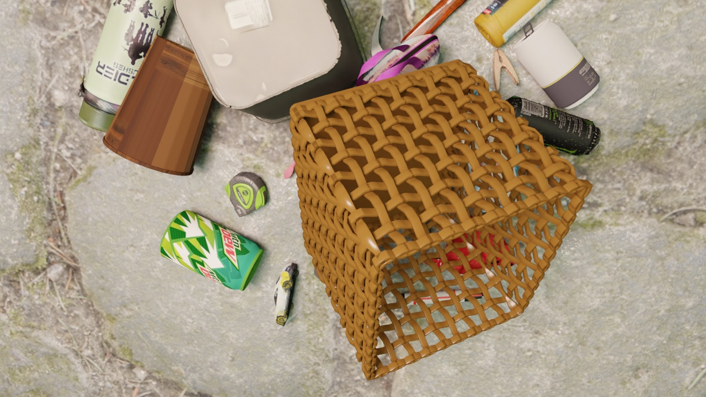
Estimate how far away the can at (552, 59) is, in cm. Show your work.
Endpoints: (527, 23), (587, 99)
Real size: about 13.2 cm
Size in pixels = sqrt((587 - 527)^2 + (99 - 23)^2) = 97 px
Focal length: about 510 px
Depth = focal length * real size / size in pixels = 510 * 13.2 / 97 = 69.4 cm
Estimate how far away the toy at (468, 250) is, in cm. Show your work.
Endpoints: (433, 261), (507, 243)
Real size: about 11.8 cm
Size in pixels = sqrt((507 - 433)^2 + (261 - 243)^2) = 76 px
Depth = focal length * real size / size in pixels = 510 * 11.8 / 76 = 79.2 cm
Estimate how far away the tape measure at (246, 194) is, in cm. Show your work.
Endpoints: (238, 173), (256, 209)
Real size: about 6.4 cm
Size in pixels = sqrt((256 - 238)^2 + (209 - 173)^2) = 40 px
Depth = focal length * real size / size in pixels = 510 * 6.4 / 40 = 81.6 cm
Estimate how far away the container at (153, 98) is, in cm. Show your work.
Endpoints: (191, 50), (134, 163)
Real size: about 18.5 cm
Size in pixels = sqrt((191 - 134)^2 + (163 - 50)^2) = 127 px
Depth = focal length * real size / size in pixels = 510 * 18.5 / 127 = 74.3 cm
